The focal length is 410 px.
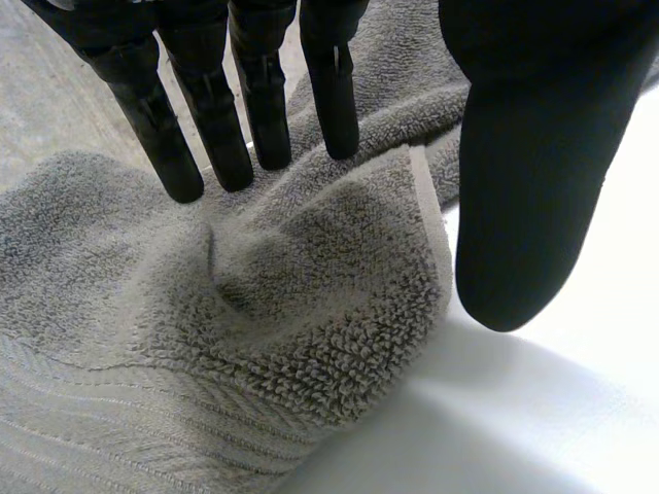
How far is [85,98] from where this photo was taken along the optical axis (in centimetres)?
56.4

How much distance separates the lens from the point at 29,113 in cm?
53.0

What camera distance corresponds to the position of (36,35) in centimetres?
52.3

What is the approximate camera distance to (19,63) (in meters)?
0.517

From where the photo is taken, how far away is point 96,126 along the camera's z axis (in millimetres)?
576

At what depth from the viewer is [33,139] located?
536 millimetres

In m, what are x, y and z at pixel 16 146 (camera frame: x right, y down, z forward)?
(-0.413, -0.137, 0.528)

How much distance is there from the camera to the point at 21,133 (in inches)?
20.80

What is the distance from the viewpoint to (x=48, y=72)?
53.6cm

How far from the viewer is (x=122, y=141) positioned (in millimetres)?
597
